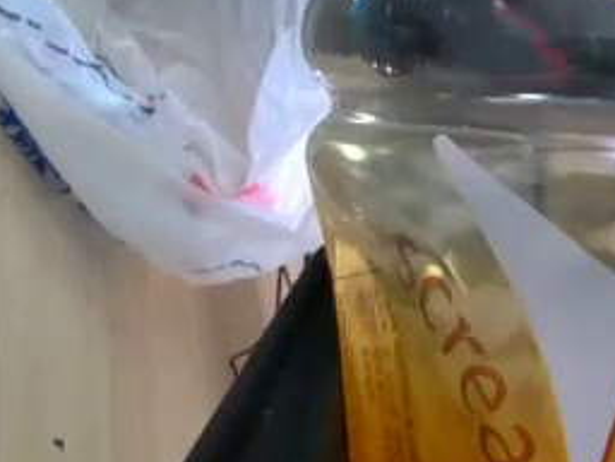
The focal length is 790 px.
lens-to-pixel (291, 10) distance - 490 mm
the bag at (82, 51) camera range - 317 mm
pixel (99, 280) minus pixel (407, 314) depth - 291 mm
